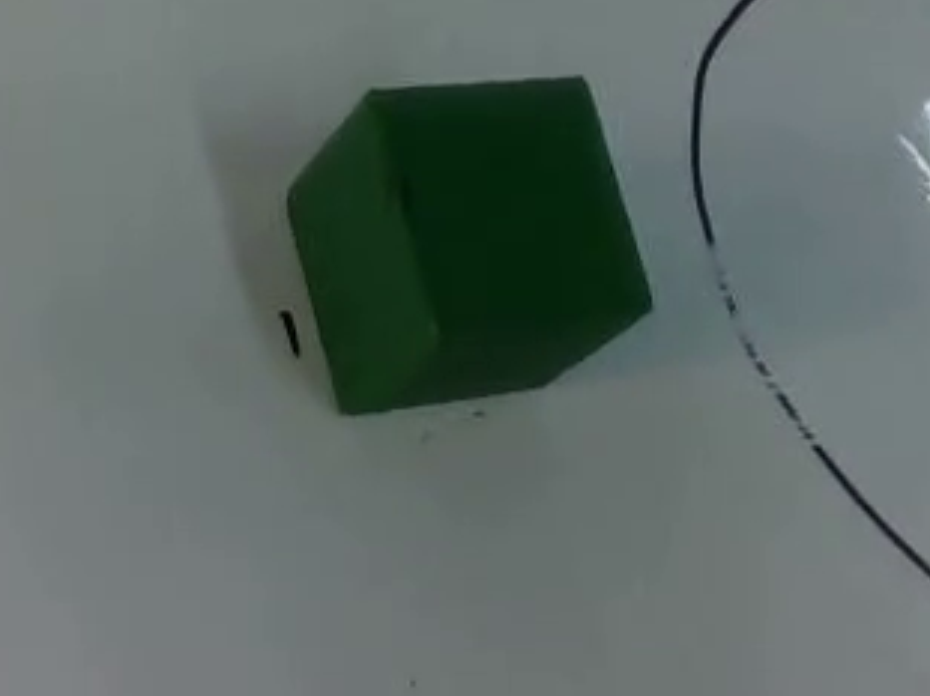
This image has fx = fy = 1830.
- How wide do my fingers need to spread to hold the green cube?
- It measures about 66 mm.
